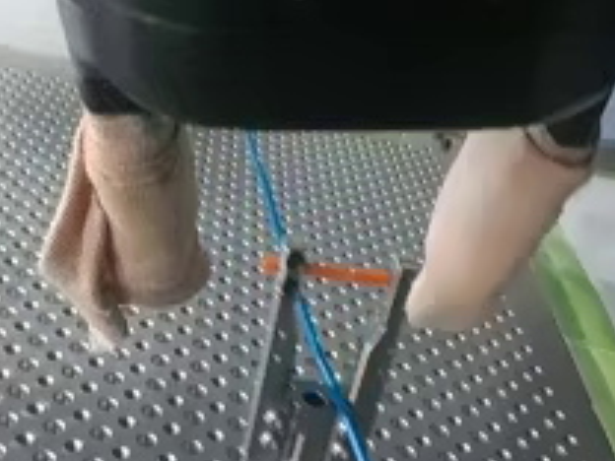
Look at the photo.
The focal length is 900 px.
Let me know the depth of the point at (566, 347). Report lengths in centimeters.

About 54.7 centimeters from the camera.

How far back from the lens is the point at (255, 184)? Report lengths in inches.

26.2 inches.

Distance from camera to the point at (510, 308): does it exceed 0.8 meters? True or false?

false

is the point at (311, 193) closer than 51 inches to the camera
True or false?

true

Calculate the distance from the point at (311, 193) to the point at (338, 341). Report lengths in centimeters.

~20.0 centimeters

